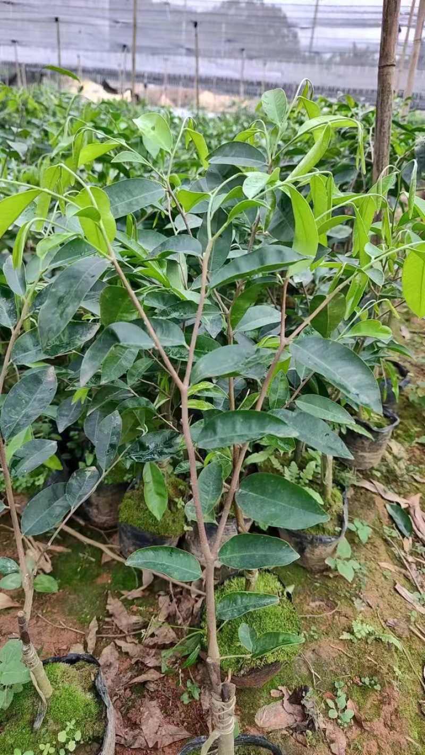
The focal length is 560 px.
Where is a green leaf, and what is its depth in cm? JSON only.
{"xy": [240, 428], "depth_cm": 54.3}
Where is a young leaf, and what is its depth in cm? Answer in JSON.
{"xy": [278, 502], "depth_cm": 57.0}
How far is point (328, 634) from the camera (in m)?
1.045
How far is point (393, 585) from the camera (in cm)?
114.6
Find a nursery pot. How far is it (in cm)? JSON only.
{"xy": [252, 674], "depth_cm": 88.7}
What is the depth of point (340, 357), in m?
0.537
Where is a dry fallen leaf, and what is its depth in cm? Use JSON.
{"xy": [280, 714], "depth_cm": 91.9}
